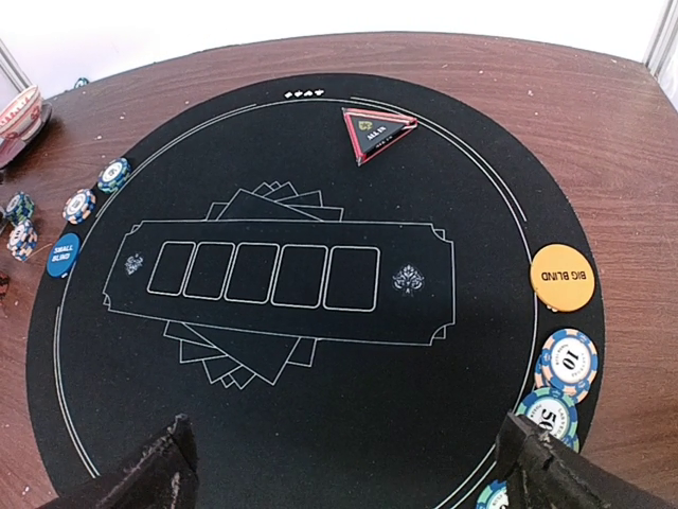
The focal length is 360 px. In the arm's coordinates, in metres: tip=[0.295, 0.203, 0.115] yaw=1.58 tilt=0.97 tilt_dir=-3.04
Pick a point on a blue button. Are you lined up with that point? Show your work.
Blue button: at (65, 251)
Where the gripper would land if it went straight down: (376, 446)
Error right in the picture ≈ -0.295 m
Error up in the picture ≈ 0.149 m
Picture right, in the arm's axes = (cos(yaw), sin(yaw)) = (cos(1.58), sin(1.58)) = (-0.009, 1.000)
Picture up, in the arm's axes = (-sin(yaw), cos(yaw)) = (-1.000, -0.009)
Move = error right · picture right + error up · picture up = -0.295 · (-0.009, 1.000) + 0.149 · (-1.000, -0.009) = (-0.146, -0.296) m
Goal = tip + move = (0.295, 0.203) + (-0.146, -0.296) = (0.149, -0.093) m
Distance to move = √((-0.146)² + (-0.296)²) = 0.330 m
Lined up (within 0.02 m)? 0.330 ≥ 0.02, so no
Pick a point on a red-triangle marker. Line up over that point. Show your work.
Red-triangle marker: at (375, 132)
Where the gripper would land if it went straight down: (376, 446)
Error right in the picture ≈ 0.012 m
Error up in the picture ≈ 0.236 m
Picture right, in the arm's axes = (cos(yaw), sin(yaw)) = (cos(1.58), sin(1.58)) = (-0.009, 1.000)
Picture up, in the arm's axes = (-sin(yaw), cos(yaw)) = (-1.000, -0.009)
Move = error right · picture right + error up · picture up = 0.012 · (-0.009, 1.000) + 0.236 · (-1.000, -0.009) = (-0.236, 0.010) m
Goal = tip + move = (0.295, 0.203) + (-0.236, 0.010) = (0.059, 0.213) m
Distance to move = √((-0.236)² + 0.010²) = 0.236 m
Lined up already (within 0.02 m)? 0.236 ≥ 0.02, so no
